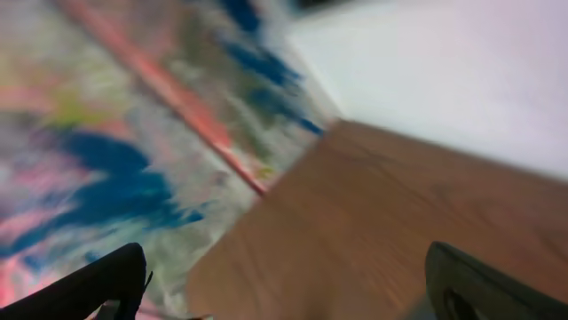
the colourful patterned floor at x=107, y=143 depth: 34 inches
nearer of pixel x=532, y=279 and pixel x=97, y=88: pixel x=532, y=279
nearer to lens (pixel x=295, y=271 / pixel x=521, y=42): pixel x=521, y=42
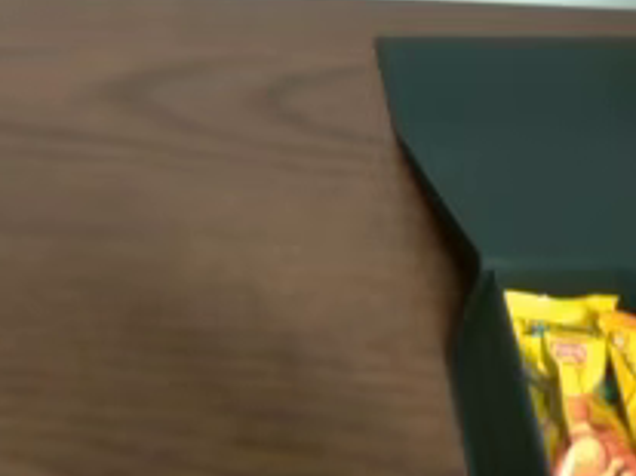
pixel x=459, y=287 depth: 21 inches
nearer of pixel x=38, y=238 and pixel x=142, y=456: pixel x=142, y=456
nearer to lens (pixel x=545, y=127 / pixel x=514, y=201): pixel x=514, y=201
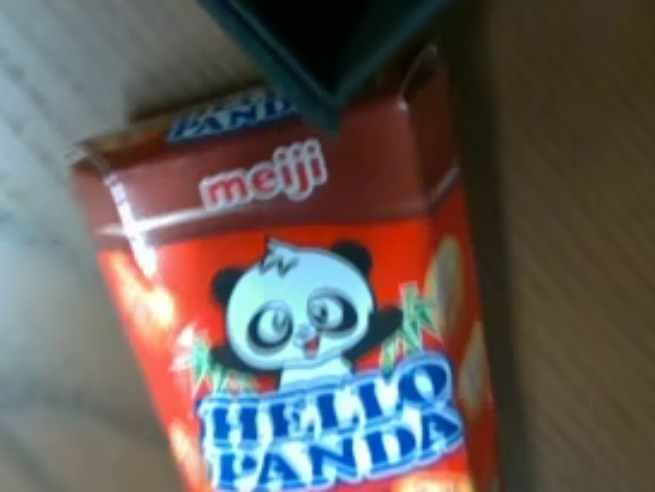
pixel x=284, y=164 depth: 6 inches
